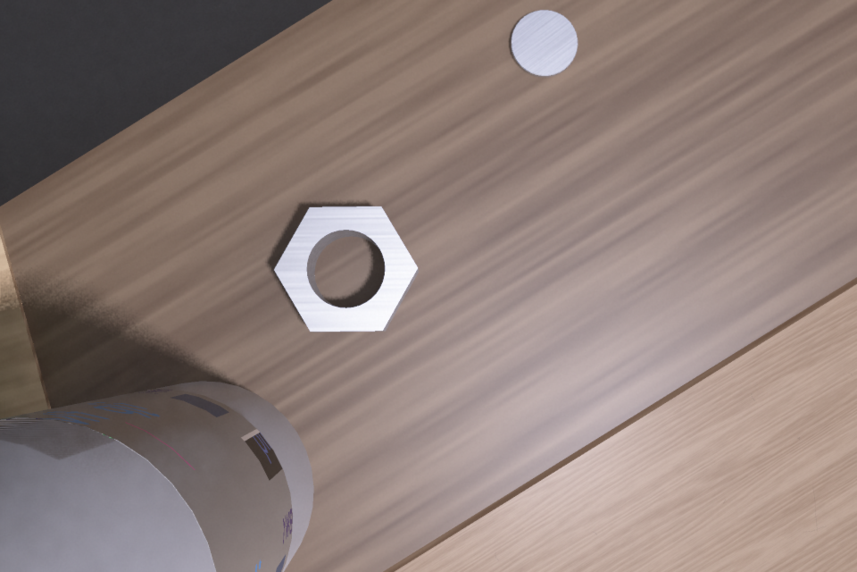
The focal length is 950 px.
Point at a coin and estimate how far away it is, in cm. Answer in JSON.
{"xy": [544, 43], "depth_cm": 26.2}
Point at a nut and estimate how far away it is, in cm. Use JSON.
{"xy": [308, 253], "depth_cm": 24.4}
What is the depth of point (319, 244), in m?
0.249
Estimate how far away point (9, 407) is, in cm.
25.7
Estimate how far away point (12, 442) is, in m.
0.122
